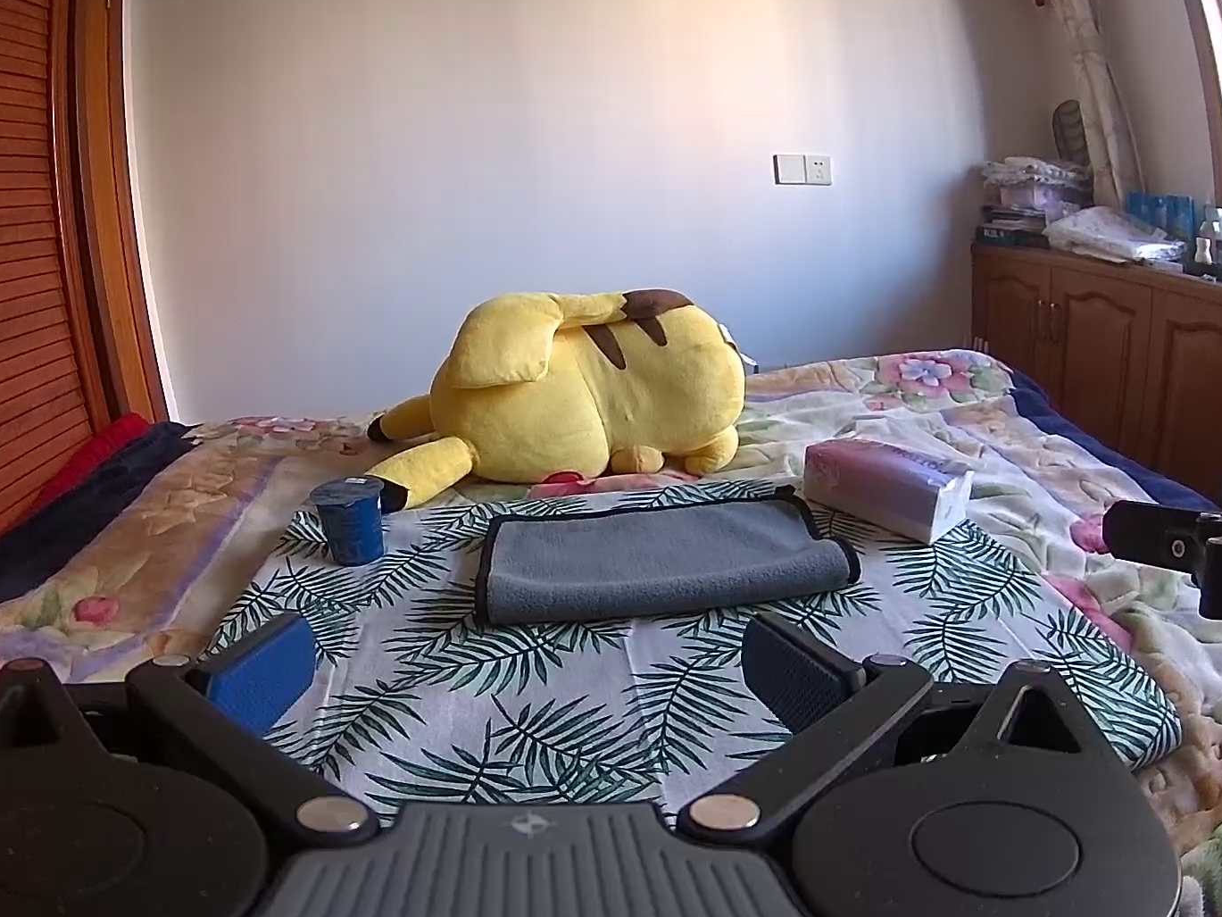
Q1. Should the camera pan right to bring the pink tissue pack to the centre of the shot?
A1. yes

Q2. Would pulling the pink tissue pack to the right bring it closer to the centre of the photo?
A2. no

